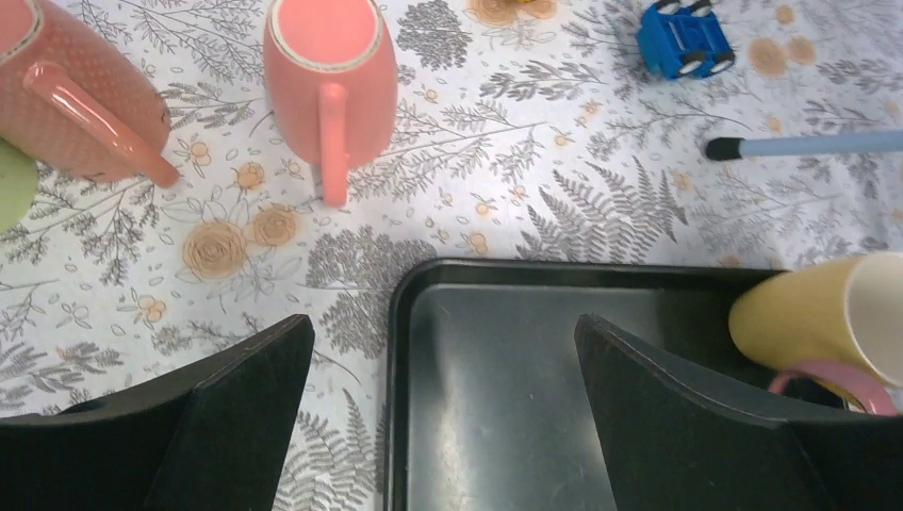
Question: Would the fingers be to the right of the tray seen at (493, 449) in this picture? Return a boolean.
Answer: False

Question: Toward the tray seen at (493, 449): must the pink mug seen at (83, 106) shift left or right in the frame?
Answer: Right

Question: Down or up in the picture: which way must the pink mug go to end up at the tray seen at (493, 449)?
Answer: Down

